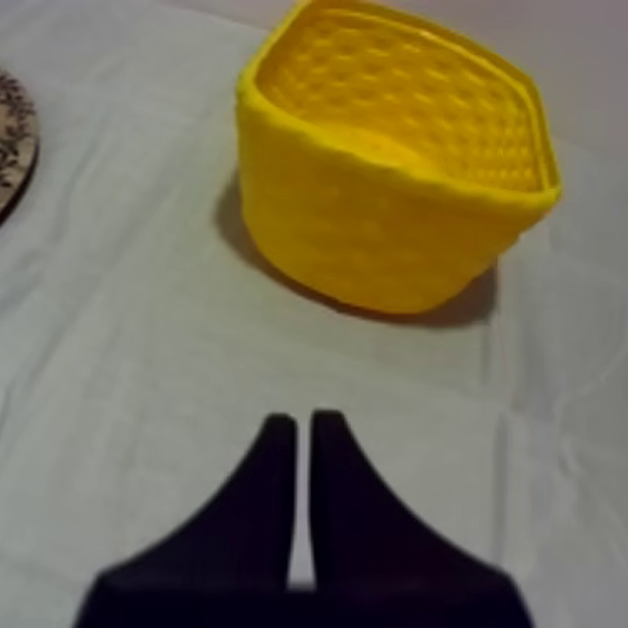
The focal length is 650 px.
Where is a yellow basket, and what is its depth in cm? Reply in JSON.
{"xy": [401, 177], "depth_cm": 29.5}
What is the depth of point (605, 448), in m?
0.362
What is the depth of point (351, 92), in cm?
48.1
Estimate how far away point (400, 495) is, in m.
0.306
